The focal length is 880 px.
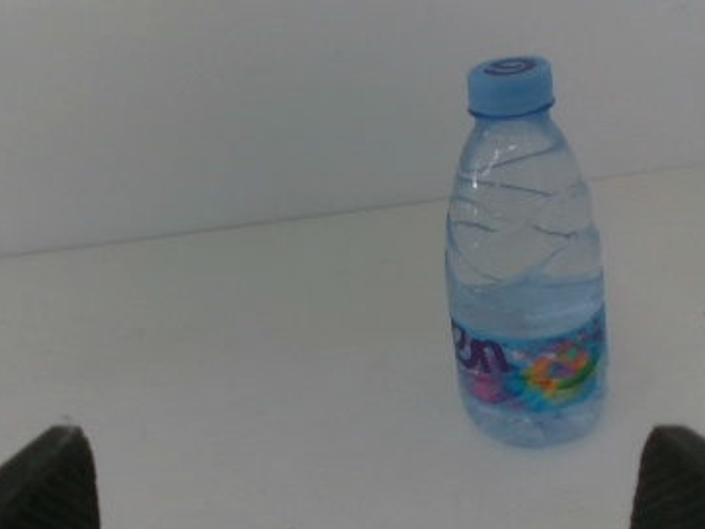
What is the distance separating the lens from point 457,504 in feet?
1.190

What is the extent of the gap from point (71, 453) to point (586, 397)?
294 mm

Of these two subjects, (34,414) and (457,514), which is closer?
(457,514)

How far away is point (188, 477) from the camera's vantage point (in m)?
0.398

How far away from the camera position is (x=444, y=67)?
0.584m

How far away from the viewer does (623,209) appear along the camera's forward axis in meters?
0.575

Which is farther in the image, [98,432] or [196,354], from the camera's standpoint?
[196,354]

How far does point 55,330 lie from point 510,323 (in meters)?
0.300

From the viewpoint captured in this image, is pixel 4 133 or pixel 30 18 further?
pixel 4 133

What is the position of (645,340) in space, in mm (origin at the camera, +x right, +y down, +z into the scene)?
(143, 37, 440)

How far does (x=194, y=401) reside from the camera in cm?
44.8

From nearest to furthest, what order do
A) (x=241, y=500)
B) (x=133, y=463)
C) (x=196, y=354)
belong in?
(x=241, y=500)
(x=133, y=463)
(x=196, y=354)

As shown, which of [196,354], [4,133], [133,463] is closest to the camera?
[133,463]

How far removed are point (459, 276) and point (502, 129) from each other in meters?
0.063

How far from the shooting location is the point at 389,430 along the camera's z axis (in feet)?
1.347

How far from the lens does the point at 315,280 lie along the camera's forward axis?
0.548 metres

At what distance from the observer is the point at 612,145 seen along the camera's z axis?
1.994 ft

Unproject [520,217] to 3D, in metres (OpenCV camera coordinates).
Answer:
(0.062, -0.017, 0.330)

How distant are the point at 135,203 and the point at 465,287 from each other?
356mm

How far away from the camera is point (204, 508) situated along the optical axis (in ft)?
1.244

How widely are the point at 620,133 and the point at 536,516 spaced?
1.090 feet

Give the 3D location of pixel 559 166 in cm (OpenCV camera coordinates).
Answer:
(7.6, -3.6, 32.9)

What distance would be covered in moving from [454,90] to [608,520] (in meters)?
0.328
